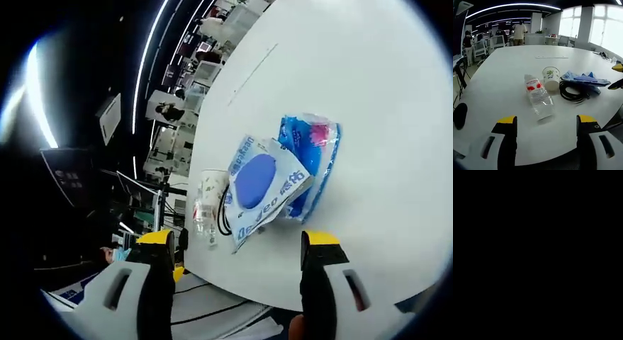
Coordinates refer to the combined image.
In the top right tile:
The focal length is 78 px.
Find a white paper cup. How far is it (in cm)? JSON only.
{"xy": [550, 78], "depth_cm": 26.8}
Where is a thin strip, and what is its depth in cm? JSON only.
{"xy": [550, 57], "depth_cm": 62.5}
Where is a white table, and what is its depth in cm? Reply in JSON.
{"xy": [507, 67], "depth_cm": 41.4}
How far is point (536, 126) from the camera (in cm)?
18.0
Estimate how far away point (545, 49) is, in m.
0.839
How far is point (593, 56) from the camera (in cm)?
101.0
